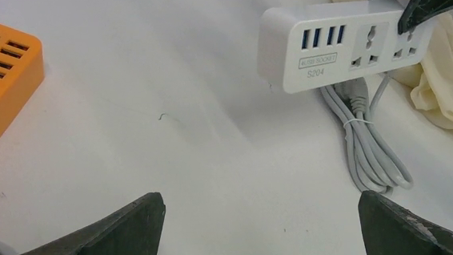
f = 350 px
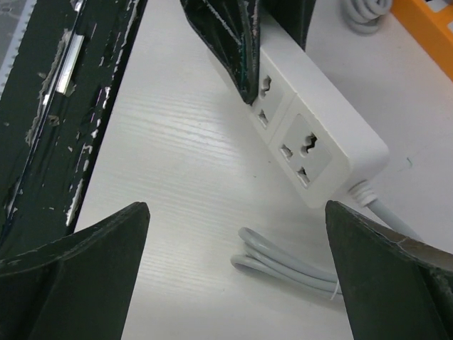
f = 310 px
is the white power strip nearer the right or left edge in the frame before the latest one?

Right.

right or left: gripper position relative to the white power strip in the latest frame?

Left.

